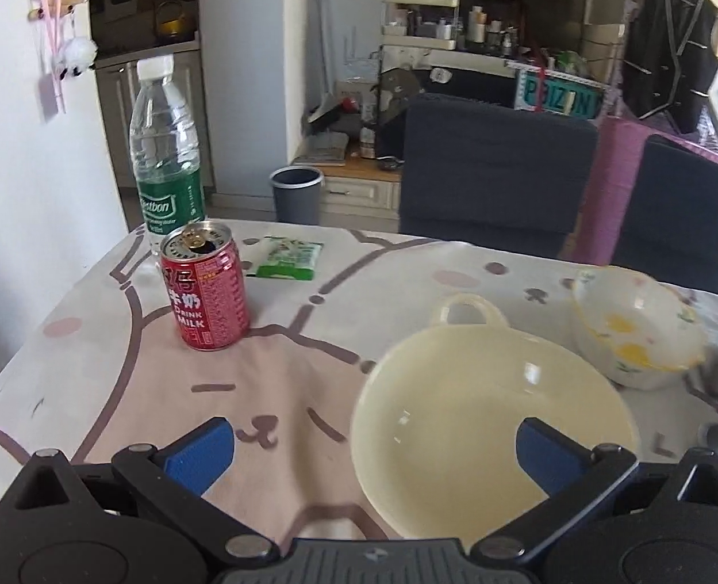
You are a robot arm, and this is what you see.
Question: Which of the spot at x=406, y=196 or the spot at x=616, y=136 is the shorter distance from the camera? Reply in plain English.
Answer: It looks like the spot at x=406, y=196 is nearer.

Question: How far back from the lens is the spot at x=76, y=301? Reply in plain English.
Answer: The camera is 0.40 m from the spot at x=76, y=301.

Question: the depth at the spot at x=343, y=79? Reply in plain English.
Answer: I'd say 2.22 m.

